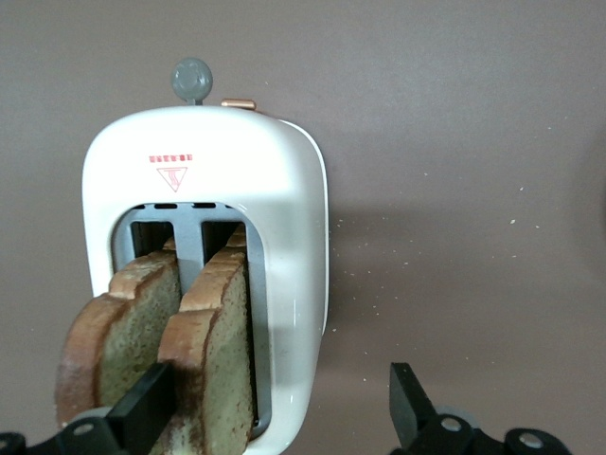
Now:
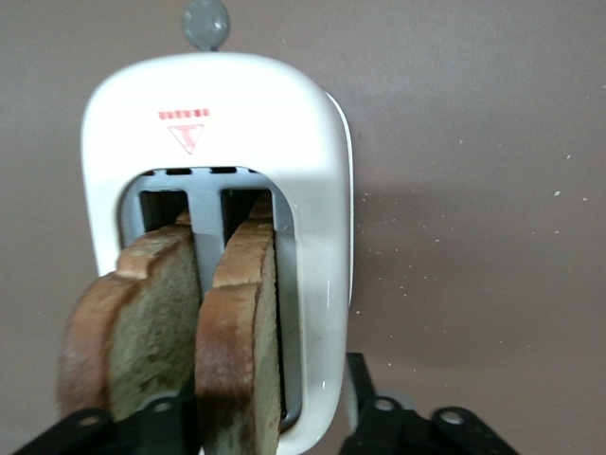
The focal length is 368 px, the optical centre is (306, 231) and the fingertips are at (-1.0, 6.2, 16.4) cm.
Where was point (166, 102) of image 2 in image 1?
[155, 148]
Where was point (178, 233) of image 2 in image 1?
[164, 259]
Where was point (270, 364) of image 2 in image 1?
[235, 376]
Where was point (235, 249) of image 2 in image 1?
[204, 278]
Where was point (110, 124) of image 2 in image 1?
[106, 166]
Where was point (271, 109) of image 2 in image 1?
[244, 155]
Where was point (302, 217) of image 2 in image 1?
[270, 246]
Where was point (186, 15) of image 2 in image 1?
[174, 74]
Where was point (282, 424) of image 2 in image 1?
[254, 430]
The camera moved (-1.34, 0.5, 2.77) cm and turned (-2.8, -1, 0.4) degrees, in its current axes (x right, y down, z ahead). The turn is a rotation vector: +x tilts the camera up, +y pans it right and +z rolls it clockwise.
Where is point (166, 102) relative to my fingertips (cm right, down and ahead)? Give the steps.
Match in image 1: (155, 148)
Lens distortion: small
Without the rotation = (155, 148) rotated by (2.8, 1, -0.4) degrees = (160, 131)
Disparity in y = 131 - 102 = 29 px
Pixels from centre = 131 - 231 = -100 px
Depth = (focal length * move down - pixels from centre * move ahead) / disparity = (368 * 0.5 - (-100) * 2.77) / 29 = (184 - (-277)) / 29 = 461 / 29 = 15.9 cm
Right of the camera = (x - centre x) * depth / focal length = (166 - 306) * 15.9 / 368 = -6.0 cm
Down from the camera = (y - centre y) * depth / focal length = (102 - 231) * 15.9 / 368 = -5.6 cm
Offset = (right, down, depth) - fingertips = (-6.0, -5.6, 15.9) - (-1.0, 6.2, 16.4) = (-5.0, -11.8, -0.5) cm
If I closed now, would that point be between the fingertips? no
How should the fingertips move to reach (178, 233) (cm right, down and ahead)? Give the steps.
Match in image 1: (164, 259)
Lens distortion: small
Without the rotation = (164, 259) rotated by (2.8, 1, -0.4) degrees = (172, 242)
Disparity in y = 242 - 233 = 9 px, too small to triangulate
Depth: about 17.8 cm
Right of the camera = (x - centre x) * depth / focal length = (178 - 306) * 17.8 / 368 = -6.2 cm
Down from the camera = (y - centre y) * depth / focal length = (233 - 231) * 17.8 / 368 = 0.1 cm
Offset = (right, down, depth) - fingertips = (-6.2, 0.1, 17.8) - (-1.0, 6.2, 16.4) = (-5.2, -6.1, 1.4) cm
If I closed now, would that point be between the fingertips? no
